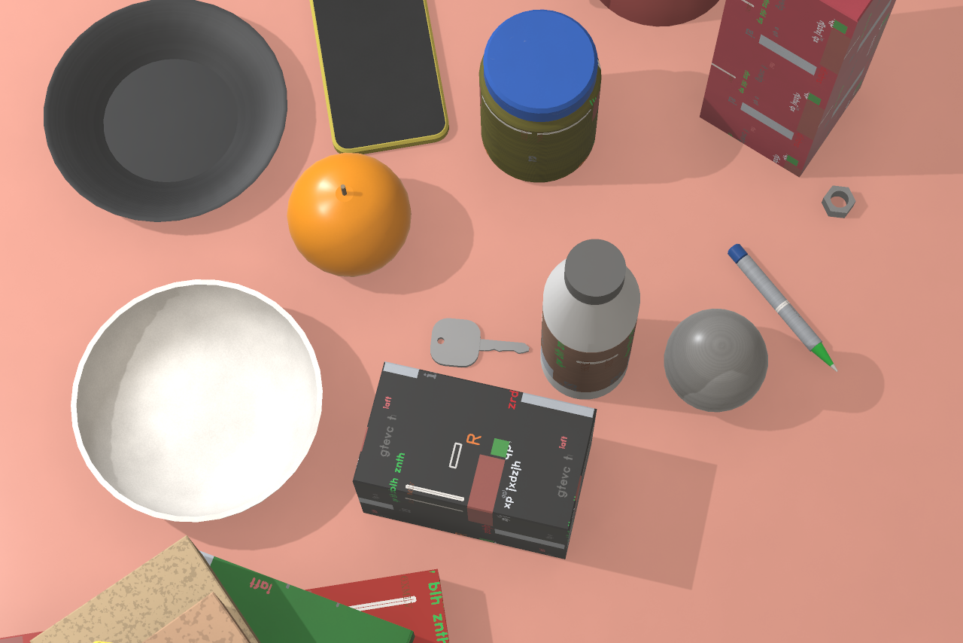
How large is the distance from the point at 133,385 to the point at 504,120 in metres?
0.255

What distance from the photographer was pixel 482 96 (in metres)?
1.036

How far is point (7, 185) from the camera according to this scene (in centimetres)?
110.6

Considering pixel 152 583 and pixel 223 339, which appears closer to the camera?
pixel 152 583

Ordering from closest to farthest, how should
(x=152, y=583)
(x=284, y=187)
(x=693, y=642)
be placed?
(x=152, y=583), (x=693, y=642), (x=284, y=187)

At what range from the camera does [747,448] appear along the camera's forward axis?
1.050 meters

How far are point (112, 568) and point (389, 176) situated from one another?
263 millimetres

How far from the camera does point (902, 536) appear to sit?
103.3 cm

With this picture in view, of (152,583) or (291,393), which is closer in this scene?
(152,583)

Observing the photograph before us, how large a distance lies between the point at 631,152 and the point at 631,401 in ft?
0.496

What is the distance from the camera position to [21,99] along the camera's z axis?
112.4cm

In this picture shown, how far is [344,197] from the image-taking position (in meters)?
1.032

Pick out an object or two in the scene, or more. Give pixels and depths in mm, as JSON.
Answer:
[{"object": "key", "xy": [464, 343], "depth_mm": 1068}, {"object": "pen", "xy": [779, 303], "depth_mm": 1067}]

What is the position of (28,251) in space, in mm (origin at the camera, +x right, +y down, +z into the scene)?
(-262, -40, 1093)

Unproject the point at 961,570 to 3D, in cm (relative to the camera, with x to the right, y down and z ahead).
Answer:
(26.1, 13.5, 102.7)

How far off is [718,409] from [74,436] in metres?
0.358

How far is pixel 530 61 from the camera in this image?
101.8cm

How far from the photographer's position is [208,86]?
3.674 feet
